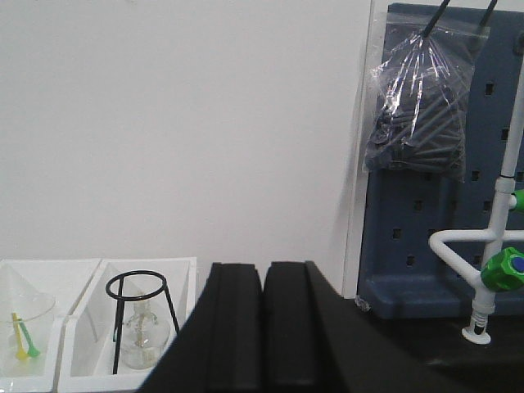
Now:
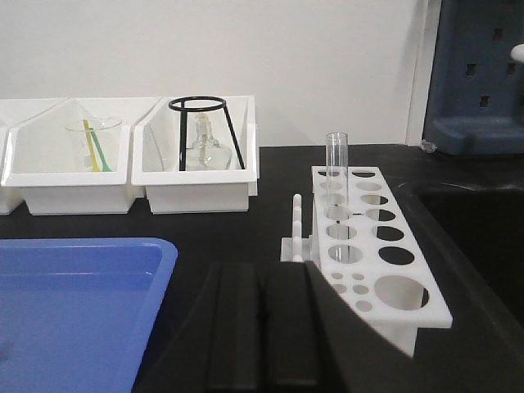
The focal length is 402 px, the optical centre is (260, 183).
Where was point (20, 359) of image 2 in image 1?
out of view
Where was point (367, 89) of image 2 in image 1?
[305, 246]
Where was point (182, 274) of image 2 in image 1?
out of view
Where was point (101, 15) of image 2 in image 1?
[45, 176]
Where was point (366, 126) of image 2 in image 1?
hidden
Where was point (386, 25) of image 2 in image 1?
[321, 192]
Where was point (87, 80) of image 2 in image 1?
[24, 235]
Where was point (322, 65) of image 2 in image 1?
[263, 224]
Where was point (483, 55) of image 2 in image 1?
[406, 222]
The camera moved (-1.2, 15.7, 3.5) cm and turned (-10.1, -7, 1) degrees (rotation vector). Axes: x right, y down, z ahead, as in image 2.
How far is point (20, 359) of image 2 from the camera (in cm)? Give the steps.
Match in image 1: out of view, so can't triangulate
Estimated depth: about 32.3 cm
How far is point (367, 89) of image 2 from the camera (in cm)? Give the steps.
Match in image 1: (305, 246)
Lens distortion: small
With the camera's turn undone = (305, 246) rotated by (10.1, 7, -1) degrees = (355, 174)
Parallax in y = 174 - 89 = 85 px
Pixels from centre = 174 - 183 = -9 px
Depth = (focal length * move down - pixels from centre * move ahead) / parallax = (402 * 15.7 - (-9) * 3.5) / 85 = (6311.4 - (-31.5)) / 85 = 6342.9 / 85 = 74.6 cm
